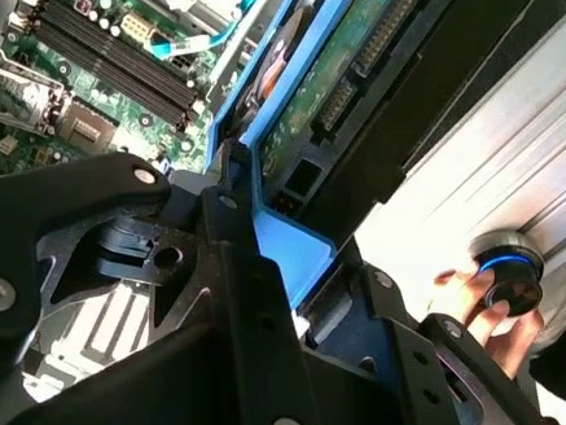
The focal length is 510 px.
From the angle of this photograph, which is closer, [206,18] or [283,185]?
[283,185]

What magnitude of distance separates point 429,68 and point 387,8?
0.052 ft

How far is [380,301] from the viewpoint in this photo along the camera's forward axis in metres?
0.116

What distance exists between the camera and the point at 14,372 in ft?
0.221

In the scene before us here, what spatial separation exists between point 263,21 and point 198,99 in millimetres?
160

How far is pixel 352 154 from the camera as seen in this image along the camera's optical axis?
12.7 centimetres

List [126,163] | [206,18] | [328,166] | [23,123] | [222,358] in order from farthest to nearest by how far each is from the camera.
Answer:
1. [23,123]
2. [206,18]
3. [328,166]
4. [126,163]
5. [222,358]

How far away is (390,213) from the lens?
0.474 m

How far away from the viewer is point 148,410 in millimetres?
65

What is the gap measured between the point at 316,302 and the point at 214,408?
0.217ft

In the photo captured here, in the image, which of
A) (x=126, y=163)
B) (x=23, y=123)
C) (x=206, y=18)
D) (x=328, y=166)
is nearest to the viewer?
(x=126, y=163)

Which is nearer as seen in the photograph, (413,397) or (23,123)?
(413,397)

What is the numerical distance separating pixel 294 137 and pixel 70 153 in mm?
358

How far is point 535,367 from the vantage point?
860 mm

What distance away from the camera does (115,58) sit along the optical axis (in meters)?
0.382

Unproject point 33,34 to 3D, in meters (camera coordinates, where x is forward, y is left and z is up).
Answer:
(0.373, 0.188, 0.134)

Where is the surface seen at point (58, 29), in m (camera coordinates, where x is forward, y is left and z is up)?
(0.372, 0.167, 0.137)

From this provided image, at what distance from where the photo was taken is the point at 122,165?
0.105 meters

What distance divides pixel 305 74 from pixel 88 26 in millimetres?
286

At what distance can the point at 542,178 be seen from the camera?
44.6cm

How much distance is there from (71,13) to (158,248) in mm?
324

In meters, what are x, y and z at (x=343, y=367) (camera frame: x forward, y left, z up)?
(0.093, -0.011, -0.028)

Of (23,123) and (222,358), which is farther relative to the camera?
(23,123)
